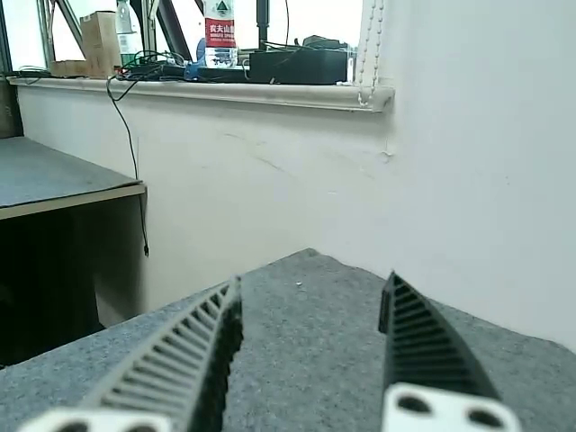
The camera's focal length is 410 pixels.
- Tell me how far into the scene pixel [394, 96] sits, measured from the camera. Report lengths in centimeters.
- 50.0 centimeters.
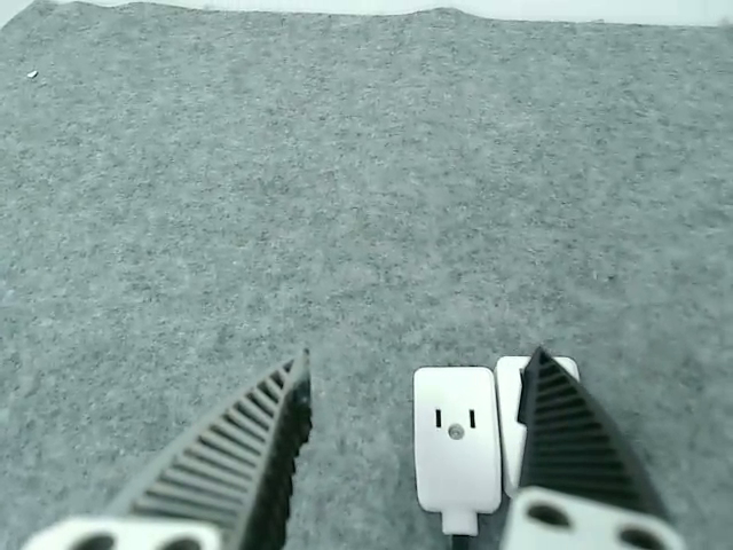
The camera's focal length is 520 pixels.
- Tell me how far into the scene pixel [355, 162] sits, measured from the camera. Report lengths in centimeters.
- 29.2 centimeters.
